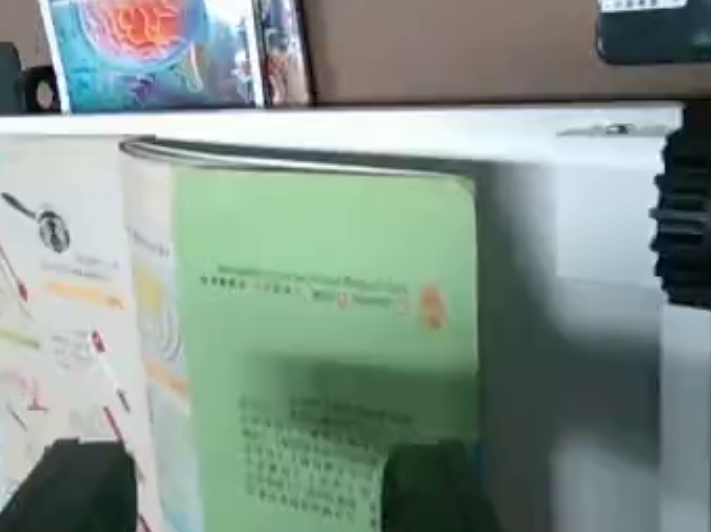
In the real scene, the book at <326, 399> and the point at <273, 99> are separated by 0.236 metres, point to point.
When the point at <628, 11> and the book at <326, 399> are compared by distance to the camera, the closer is the book at <326, 399>.
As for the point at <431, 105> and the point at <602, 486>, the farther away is the point at <431, 105>.
